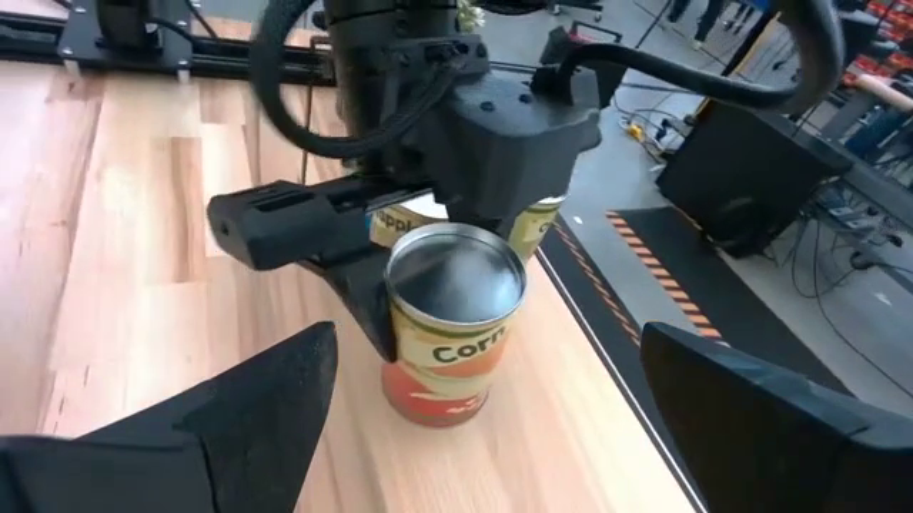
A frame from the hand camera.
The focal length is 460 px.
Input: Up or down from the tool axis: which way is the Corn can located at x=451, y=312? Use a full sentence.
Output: For pointing at the Corn can located at x=451, y=312, the required vertical shift in the gripper's own frame is down.
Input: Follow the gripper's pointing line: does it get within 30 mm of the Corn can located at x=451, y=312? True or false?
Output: false
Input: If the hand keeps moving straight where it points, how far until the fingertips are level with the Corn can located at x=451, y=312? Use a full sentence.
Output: The approach depth from the fingertips to the Corn can located at x=451, y=312 is about 0.096 m.
